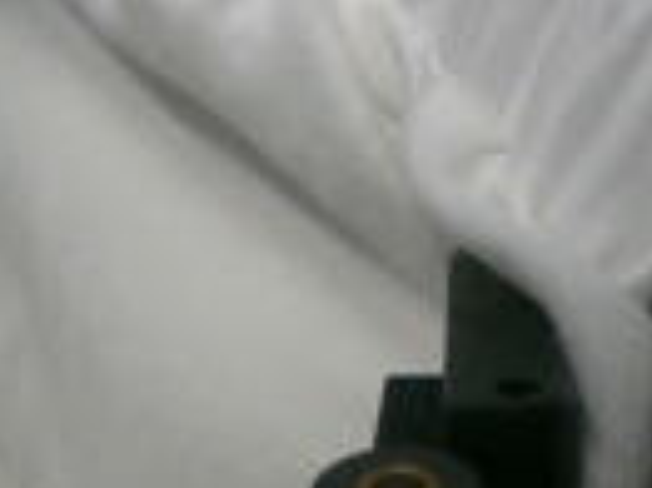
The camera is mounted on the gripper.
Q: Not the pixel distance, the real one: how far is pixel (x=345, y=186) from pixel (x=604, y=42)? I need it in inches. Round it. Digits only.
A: 1
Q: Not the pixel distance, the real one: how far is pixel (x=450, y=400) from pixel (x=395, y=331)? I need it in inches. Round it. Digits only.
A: 1
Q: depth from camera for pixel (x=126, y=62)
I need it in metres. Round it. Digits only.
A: 0.13
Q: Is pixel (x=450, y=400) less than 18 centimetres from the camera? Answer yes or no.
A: yes
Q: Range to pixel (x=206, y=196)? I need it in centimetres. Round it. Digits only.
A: 12
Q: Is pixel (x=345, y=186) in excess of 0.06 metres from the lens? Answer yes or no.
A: yes
